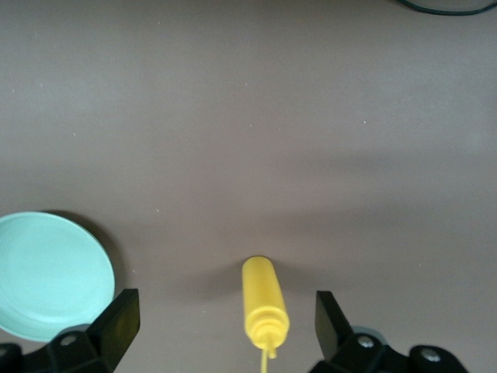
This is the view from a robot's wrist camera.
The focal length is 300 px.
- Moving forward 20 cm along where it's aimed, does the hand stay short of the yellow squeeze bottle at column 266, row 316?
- No.
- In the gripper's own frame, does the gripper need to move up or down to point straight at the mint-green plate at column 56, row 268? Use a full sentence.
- In the tool frame, the vertical direction toward the mint-green plate at column 56, row 268 is down.
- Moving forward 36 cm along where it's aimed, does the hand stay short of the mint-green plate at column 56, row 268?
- No.
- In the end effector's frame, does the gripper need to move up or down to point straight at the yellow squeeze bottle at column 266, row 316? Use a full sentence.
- For pointing at the yellow squeeze bottle at column 266, row 316, the required vertical shift in gripper coordinates is down.
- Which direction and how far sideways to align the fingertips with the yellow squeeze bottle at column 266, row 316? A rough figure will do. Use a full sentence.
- The side-to-side move that centers the gripper on the yellow squeeze bottle at column 266, row 316 is 0.03 m to the right.
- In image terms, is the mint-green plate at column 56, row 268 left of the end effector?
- Yes.
